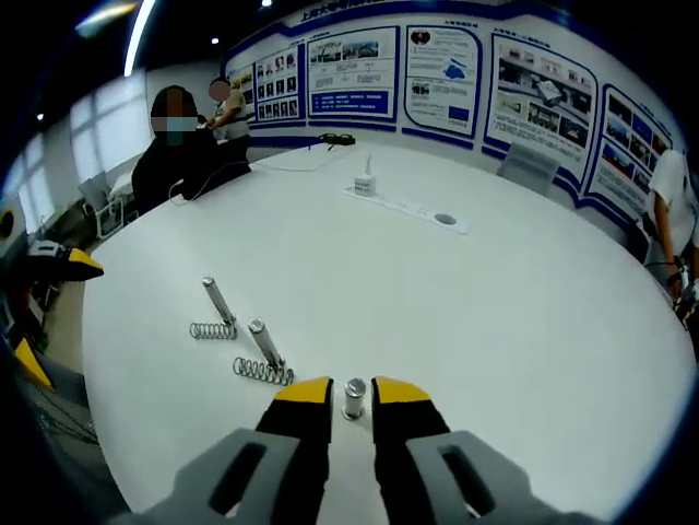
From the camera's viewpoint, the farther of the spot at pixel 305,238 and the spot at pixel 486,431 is the spot at pixel 305,238.
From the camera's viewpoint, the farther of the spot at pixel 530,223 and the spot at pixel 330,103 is the spot at pixel 330,103.
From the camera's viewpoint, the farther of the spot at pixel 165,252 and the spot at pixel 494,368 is the spot at pixel 165,252.
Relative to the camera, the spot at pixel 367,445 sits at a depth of 130 mm.
